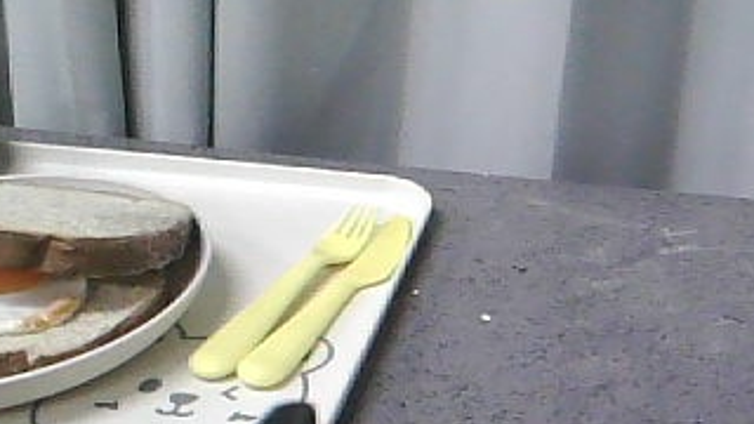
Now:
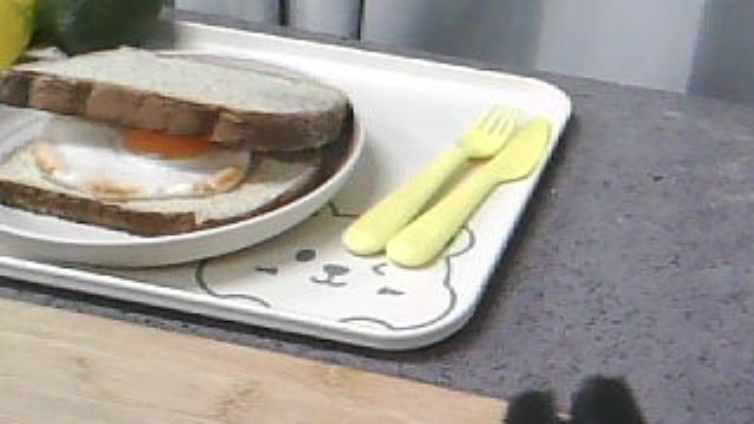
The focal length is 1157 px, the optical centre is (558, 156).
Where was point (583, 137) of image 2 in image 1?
[446, 233]
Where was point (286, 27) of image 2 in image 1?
[132, 138]
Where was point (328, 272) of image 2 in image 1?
[175, 401]
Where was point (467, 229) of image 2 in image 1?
[325, 341]
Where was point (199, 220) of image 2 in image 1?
[30, 358]
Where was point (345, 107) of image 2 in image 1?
[189, 222]
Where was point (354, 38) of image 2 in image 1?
[205, 146]
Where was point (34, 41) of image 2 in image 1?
out of view
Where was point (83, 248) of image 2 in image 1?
out of view
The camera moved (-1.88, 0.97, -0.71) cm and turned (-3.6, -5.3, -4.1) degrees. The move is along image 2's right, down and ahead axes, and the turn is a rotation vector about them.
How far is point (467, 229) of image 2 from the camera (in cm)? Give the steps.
Same point in image 1: (325, 341)
Lens distortion: small
Without the rotation = (325, 341) rotated by (3.6, 5.3, 4.1) degrees = (426, 252)
Parallax in x = 426 - 467 = -41 px
Pixels from centre = 426 - 558 = -132 px
Depth = (focal length * move right - pixels from centre * move ahead) / parallax = (1157 * (-1.88) - (-132) * (-0.71)) / (-41) = (-2175.16 - 93.72) / (-41) = -2268.88 / (-41) = 55.3 cm
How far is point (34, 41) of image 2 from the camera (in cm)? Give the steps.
Same point in image 1: out of view, so can't triangulate
Depth by eye ≈ 68.3 cm
